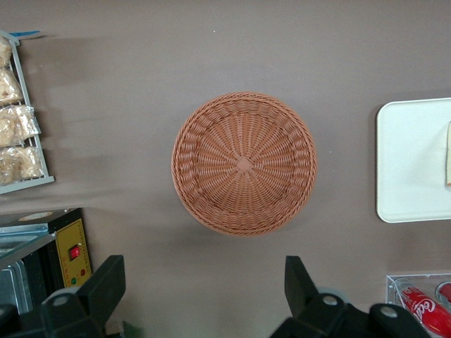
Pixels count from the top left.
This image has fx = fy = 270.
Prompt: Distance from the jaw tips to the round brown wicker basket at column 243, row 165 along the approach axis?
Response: 43.7 centimetres

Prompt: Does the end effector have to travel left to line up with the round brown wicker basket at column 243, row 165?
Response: no

